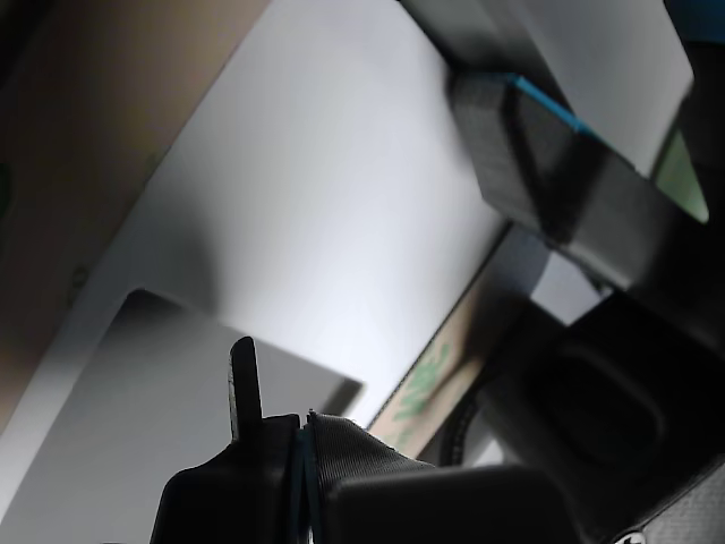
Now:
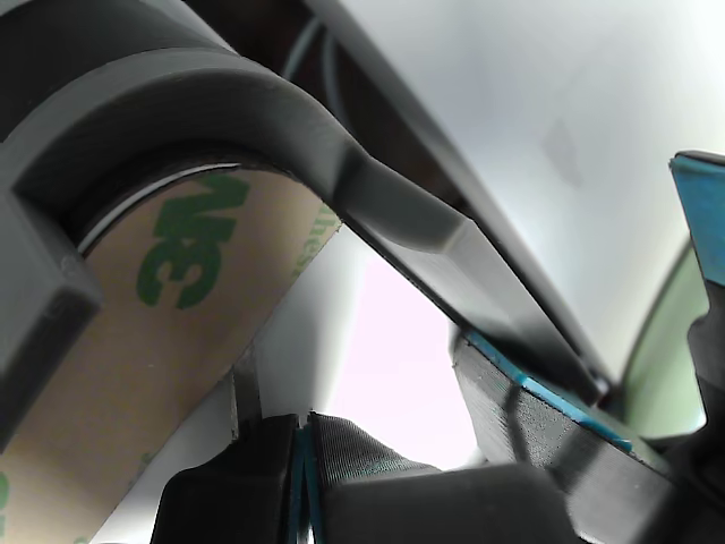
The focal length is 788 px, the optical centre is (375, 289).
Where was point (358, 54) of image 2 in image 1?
out of view
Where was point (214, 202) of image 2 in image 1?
out of view
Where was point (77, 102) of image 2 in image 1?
out of view
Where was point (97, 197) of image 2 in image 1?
out of view
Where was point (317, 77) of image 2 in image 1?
out of view
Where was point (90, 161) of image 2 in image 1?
out of view
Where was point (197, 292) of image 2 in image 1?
moved
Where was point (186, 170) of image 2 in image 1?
out of view
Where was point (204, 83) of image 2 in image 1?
out of view
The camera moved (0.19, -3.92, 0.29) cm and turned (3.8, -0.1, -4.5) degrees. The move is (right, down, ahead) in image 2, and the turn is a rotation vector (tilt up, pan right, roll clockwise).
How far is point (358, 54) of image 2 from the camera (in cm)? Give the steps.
Match in image 1: out of view, so can't triangulate
Depth ≈ 24.8 cm
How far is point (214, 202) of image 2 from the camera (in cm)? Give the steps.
Match in image 1: out of view, so can't triangulate
Depth ≈ 9.6 cm
